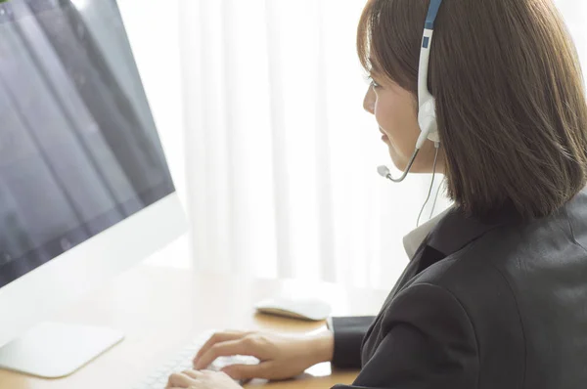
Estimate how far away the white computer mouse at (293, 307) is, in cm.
192.1
